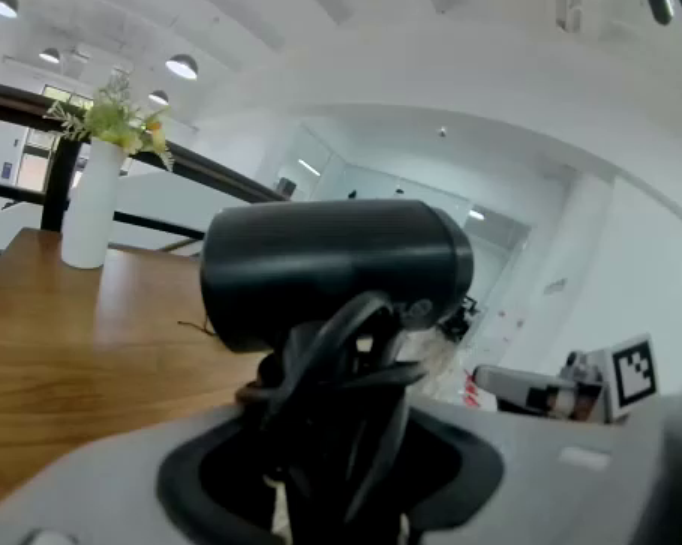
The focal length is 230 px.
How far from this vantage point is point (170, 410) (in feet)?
0.633

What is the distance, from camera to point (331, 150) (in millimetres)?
3911

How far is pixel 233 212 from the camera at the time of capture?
9.9cm

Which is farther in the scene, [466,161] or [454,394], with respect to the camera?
[466,161]

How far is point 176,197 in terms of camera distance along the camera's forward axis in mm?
1638

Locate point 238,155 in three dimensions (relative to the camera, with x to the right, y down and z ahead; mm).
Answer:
(-1657, -1962, 3286)

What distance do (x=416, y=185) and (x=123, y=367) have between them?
3936 mm

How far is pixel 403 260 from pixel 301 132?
397.0cm

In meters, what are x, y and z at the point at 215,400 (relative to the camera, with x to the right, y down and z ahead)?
(-0.163, 0.169, 0.246)

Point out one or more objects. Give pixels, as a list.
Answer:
- vase (89, 209)

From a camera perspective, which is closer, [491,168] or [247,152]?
[491,168]

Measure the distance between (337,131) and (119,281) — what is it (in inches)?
161.19

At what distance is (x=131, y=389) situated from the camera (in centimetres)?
18.1

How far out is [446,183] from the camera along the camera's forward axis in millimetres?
3213

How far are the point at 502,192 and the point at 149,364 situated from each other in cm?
381.8

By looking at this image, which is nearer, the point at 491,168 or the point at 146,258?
the point at 146,258

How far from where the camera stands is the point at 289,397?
0.070m

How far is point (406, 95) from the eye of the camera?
1553mm
